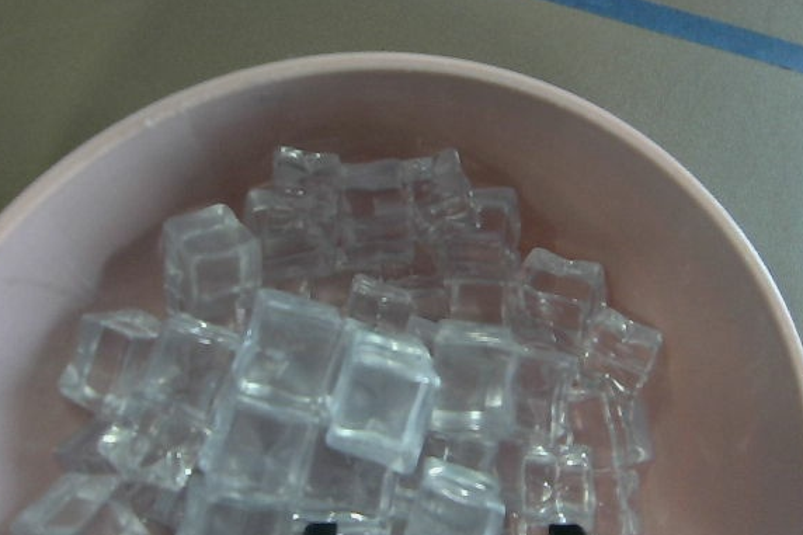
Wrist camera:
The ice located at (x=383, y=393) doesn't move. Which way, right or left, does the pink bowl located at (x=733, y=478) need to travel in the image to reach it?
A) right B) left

B

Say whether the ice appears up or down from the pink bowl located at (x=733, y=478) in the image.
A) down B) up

B

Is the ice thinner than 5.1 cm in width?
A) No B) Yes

B

